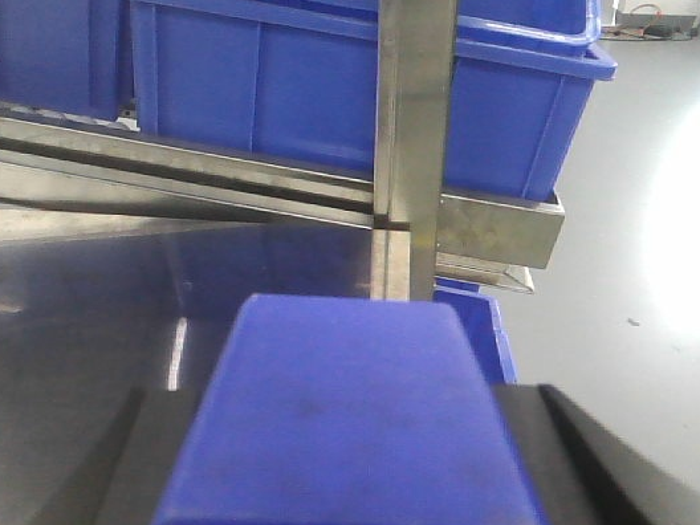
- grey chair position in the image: no grey chair visible
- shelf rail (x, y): (184, 170)
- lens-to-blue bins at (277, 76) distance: 637 millimetres
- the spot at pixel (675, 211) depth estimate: 2244 millimetres
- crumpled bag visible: no
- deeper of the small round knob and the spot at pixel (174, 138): small round knob not found
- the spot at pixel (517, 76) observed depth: 618 millimetres
